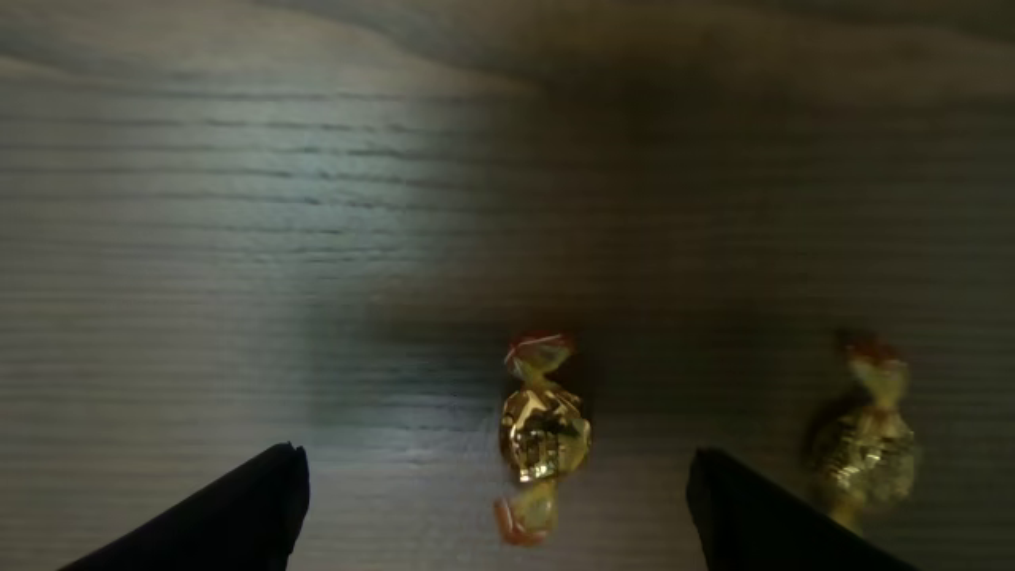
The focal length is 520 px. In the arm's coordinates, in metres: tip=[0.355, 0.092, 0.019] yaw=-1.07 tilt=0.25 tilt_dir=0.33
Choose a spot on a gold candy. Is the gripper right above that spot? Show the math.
Gold candy: pixel (544, 432)
Going straight down, the gripper lands at: (503, 391)
Offset right in the picture ≈ 0.010 m
Offset up in the picture ≈ -0.007 m
Picture right, in the arm's axes = (cos(yaw), sin(yaw)) = (cos(-1.07), sin(-1.07)) = (0.480, -0.877)
Picture up, in the arm's axes = (-sin(yaw), cos(yaw)) = (0.877, 0.480)
Move = offset right × picture right + offset up × picture up = 0.010 × (0.480, -0.877) + (-0.007) × (0.877, 0.480) = (-0.001, -0.012) m
New position = tip + move = (0.355, 0.092) + (-0.001, -0.012) = (0.354, 0.080) m
Length of the move = √((-0.001)² + (-0.012)²) = 0.012 m
Lined up (within 0.02 m)? 0.012 < 0.02, so yes
